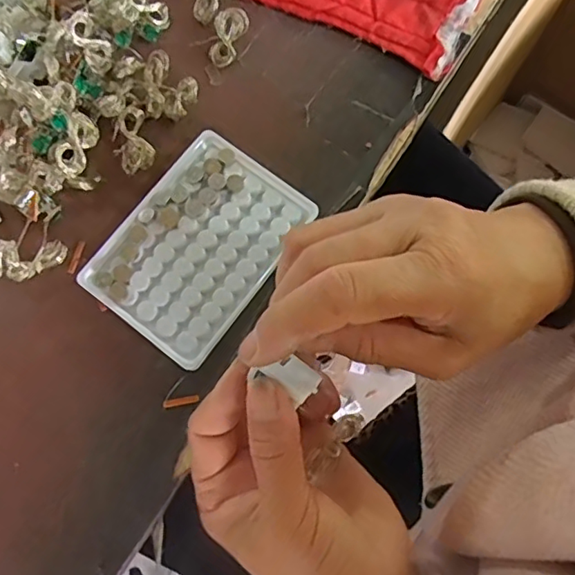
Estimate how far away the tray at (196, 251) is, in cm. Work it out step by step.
Endpoints: (263, 166), (133, 329)
Physical span ≈ 13.2 cm
Apparent span = √((263 − 133)² + (329 − 166)²) = 208 px
Focal length ≈ 560 px
Distance from the camera = focal length × physical span ÷ apparent span = 560 × 13.2 ÷ 208 = 35.5 cm
